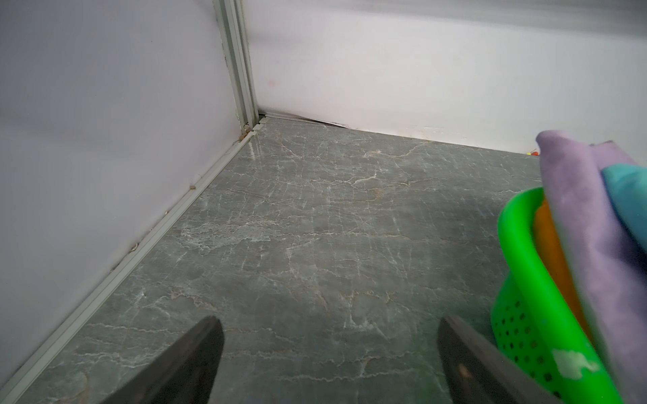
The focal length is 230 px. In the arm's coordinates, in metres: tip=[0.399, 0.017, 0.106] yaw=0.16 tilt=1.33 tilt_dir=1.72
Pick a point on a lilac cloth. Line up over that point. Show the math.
Lilac cloth: pixel (591, 213)
Where the gripper would land: (319, 386)
Gap right in the picture ≈ 0.132 m
Gap up in the picture ≈ 0.041 m
Picture right, in the arm's axes = (cos(yaw), sin(yaw)) = (cos(0.16), sin(0.16)) = (0.987, 0.159)
Picture up, in the arm's axes = (-sin(yaw), cos(yaw)) = (-0.159, 0.987)
Move = gap right × picture right + gap up × picture up = 0.132 × (0.987, 0.159) + 0.041 × (-0.159, 0.987) = (0.124, 0.061) m
Goal = tip + move = (0.399, 0.017) + (0.124, 0.061) = (0.523, 0.078) m
Distance to move = √(0.124² + 0.061²) = 0.138 m
Lined up before moving (within 0.02 m)? 0.138 ≥ 0.02, so no
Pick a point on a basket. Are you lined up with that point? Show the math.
Basket: pixel (537, 320)
Where the gripper would land: (319, 386)
Gap right in the picture ≈ 0.097 m
Gap up in the picture ≈ 0.005 m
Picture right, in the arm's axes = (cos(yaw), sin(yaw)) = (cos(0.16), sin(0.16)) = (0.987, 0.159)
Picture up, in the arm's axes = (-sin(yaw), cos(yaw)) = (-0.159, 0.987)
Move = gap right × picture right + gap up × picture up = 0.097 × (0.987, 0.159) + 0.005 × (-0.159, 0.987) = (0.095, 0.020) m
Goal = tip + move = (0.399, 0.017) + (0.095, 0.020) = (0.494, 0.037) m
Distance to move = √(0.095² + 0.020²) = 0.097 m
Lined up (within 0.02 m)? 0.097 ≥ 0.02, so no
